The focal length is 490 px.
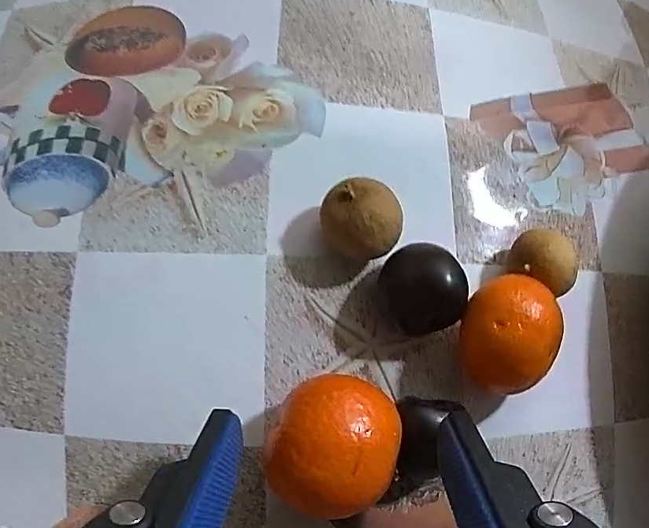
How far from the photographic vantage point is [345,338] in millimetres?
154

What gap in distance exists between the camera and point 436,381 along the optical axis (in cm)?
15.4

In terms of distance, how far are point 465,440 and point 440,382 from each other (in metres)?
0.06

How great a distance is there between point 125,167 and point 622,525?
0.23 metres

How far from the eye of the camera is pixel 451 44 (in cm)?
19.4

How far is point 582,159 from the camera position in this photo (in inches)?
7.38

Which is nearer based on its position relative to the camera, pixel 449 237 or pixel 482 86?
pixel 449 237

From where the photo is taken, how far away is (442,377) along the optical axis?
0.15 meters

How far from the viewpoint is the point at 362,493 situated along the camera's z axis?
10.9cm

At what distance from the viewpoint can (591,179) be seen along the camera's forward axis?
0.608ft

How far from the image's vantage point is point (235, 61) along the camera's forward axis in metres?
0.18

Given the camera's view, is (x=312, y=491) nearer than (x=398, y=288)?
Yes

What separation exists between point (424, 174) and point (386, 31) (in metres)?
0.07

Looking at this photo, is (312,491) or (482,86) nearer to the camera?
(312,491)

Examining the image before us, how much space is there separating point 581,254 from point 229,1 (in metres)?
0.18

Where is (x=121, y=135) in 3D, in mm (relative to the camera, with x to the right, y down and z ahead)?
(-74, -48, 163)

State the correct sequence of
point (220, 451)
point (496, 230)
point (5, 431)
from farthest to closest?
point (496, 230) > point (5, 431) > point (220, 451)

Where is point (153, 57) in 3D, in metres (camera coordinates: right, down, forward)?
(-0.068, -0.083, 0.174)

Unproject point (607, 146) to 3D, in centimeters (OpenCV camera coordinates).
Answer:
(13.0, -5.6, 19.2)

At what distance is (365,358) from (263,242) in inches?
2.00

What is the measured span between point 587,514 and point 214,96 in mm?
212

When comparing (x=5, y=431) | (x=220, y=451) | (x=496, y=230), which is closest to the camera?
(x=220, y=451)

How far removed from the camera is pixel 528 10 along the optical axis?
0.21m
